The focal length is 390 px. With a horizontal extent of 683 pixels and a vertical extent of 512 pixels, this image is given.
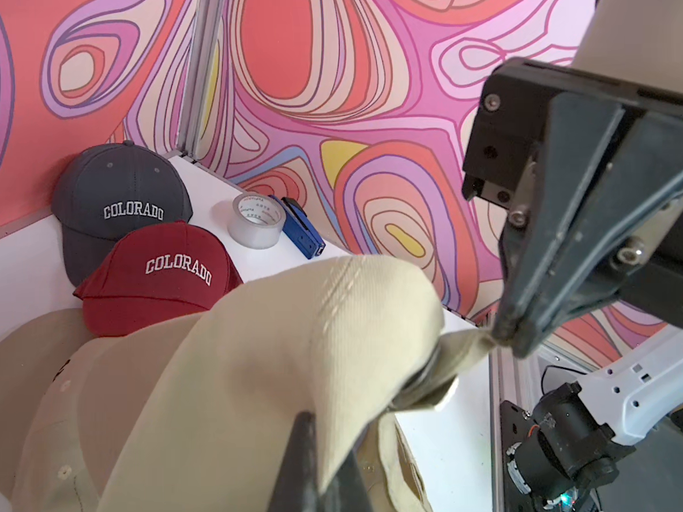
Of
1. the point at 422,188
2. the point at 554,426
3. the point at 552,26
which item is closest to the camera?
the point at 554,426

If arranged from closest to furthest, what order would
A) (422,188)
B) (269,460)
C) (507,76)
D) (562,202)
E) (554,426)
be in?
(269,460)
(562,202)
(507,76)
(554,426)
(422,188)

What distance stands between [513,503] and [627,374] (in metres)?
0.200

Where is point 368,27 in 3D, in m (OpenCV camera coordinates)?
(0.044, -0.367, 0.634)

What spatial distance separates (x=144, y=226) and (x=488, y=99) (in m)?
0.501

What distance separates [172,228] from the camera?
0.483 metres

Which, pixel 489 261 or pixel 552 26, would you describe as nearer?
pixel 552 26

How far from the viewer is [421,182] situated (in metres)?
0.735

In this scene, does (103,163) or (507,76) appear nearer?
(507,76)

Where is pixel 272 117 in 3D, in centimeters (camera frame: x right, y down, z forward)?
(-14.4, -26.9, 76.6)

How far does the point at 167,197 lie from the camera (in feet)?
1.849

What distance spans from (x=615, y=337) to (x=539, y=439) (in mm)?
364

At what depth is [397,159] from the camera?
72.7cm

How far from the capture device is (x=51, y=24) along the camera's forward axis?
45.2 centimetres

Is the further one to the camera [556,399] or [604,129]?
[556,399]

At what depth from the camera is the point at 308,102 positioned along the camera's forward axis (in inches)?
28.63

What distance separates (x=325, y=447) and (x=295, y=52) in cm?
72.9

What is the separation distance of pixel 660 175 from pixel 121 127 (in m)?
0.747

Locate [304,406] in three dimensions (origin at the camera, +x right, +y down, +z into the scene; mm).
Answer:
(-9, 33, 97)

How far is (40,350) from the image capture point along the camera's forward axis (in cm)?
39.8

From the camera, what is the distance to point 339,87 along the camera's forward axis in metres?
0.697

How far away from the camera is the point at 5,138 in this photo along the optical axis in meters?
0.468

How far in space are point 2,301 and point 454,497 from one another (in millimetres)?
577
